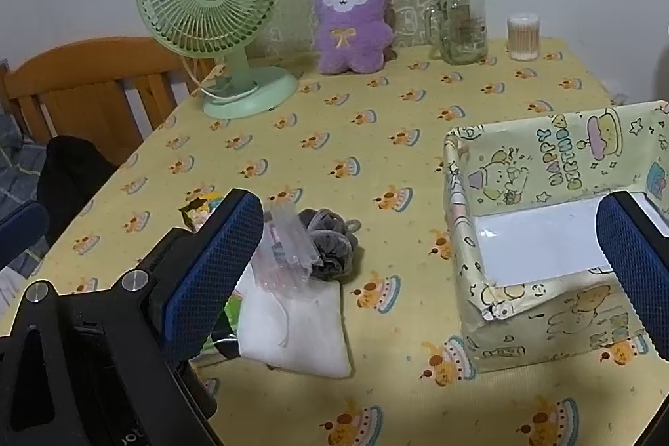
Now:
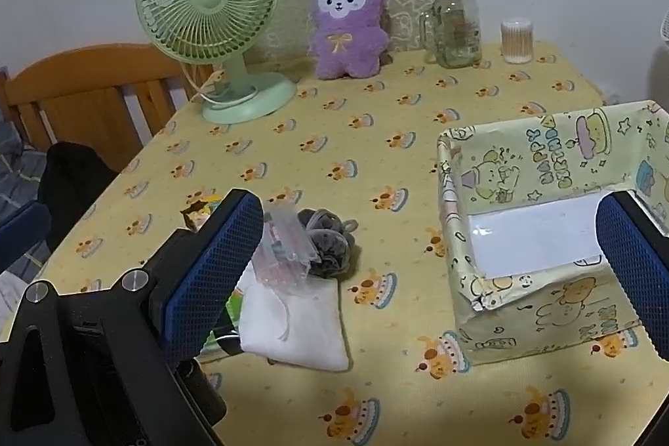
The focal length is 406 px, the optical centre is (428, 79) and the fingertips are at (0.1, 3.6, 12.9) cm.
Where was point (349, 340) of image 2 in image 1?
[351, 345]
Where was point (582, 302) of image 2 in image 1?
[595, 310]
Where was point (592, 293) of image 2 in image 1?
[605, 301]
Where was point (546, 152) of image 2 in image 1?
[556, 153]
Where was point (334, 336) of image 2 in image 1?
[336, 341]
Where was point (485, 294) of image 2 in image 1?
[496, 303]
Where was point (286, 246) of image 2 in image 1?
[287, 247]
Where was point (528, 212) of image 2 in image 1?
[537, 214]
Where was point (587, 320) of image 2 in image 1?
[599, 328]
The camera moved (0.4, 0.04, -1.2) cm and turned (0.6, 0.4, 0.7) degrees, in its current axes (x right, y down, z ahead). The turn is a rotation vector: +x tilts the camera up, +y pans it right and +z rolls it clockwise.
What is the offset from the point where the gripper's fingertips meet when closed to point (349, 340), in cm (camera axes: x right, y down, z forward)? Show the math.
Match in image 1: (351, 345)
Lens distortion: too large to triangulate
Depth ≈ 24.8 cm
Right of the camera ≈ -5.7 cm
Down from the camera ≈ 19.1 cm
From the fingertips = (right, down, depth) - fingertips = (-5.7, 19.1, 24.8) - (0.1, 3.6, 12.9) = (-5.8, 15.5, 11.9) cm
Between the fingers? no
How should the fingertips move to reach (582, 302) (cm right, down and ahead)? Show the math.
Match in image 1: (595, 310)
Lens distortion: too large to triangulate
Depth ≈ 19.5 cm
Right of the camera ≈ 8.9 cm
Down from the camera ≈ 12.8 cm
From the fingertips = (right, down, depth) - fingertips = (8.9, 12.8, 19.5) - (0.1, 3.6, 12.9) = (8.8, 9.2, 6.6) cm
Between the fingers? no
